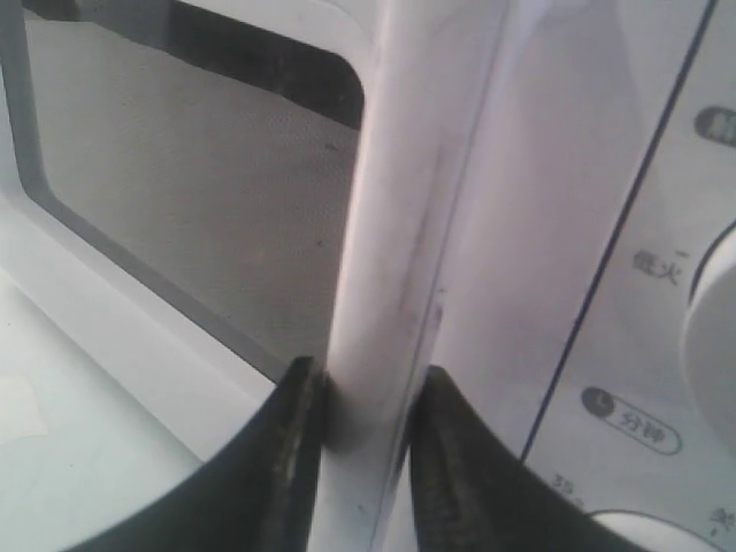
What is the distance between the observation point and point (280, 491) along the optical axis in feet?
0.231

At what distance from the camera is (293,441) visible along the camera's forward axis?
0.263 ft

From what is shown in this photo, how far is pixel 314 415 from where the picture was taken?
90mm

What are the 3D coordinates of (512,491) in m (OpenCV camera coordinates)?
(0.017, 0.027, 0.066)

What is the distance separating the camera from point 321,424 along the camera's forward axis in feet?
0.289

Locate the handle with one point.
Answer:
(386, 230)

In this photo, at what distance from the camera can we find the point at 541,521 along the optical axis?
0.200ft

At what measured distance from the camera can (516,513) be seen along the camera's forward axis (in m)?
0.063

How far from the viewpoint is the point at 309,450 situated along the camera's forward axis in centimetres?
8.1

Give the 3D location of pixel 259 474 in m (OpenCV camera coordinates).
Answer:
(-0.013, 0.027, 0.070)

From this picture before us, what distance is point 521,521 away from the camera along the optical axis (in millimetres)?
62
